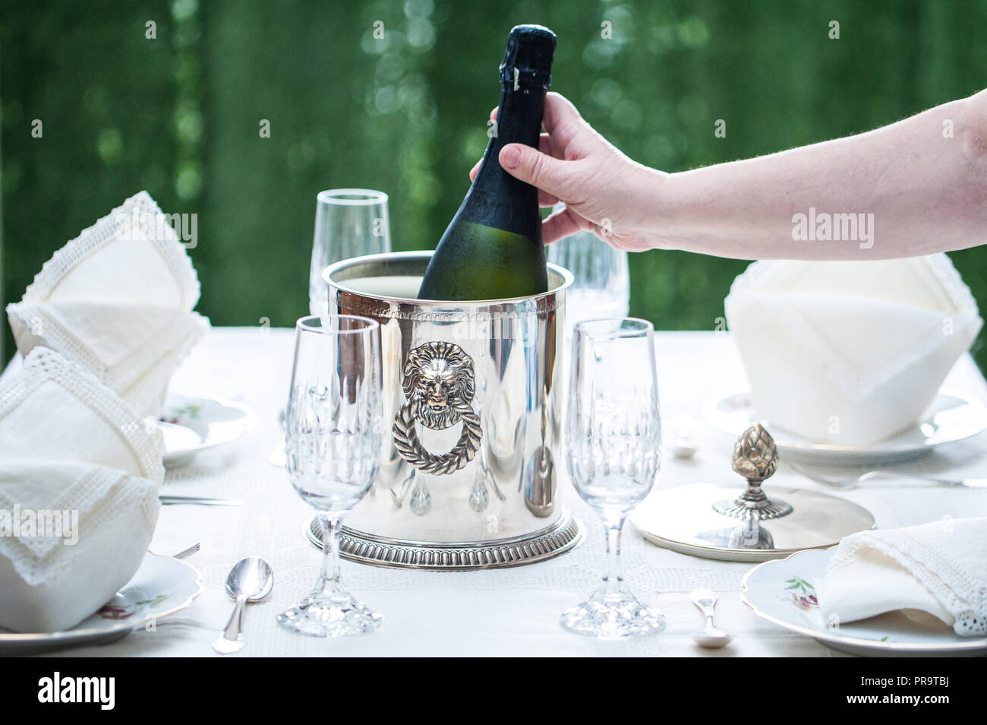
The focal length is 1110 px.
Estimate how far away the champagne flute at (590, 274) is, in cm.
143.9
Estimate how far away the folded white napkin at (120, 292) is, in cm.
129.3
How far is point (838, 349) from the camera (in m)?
1.330
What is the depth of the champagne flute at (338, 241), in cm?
145.8
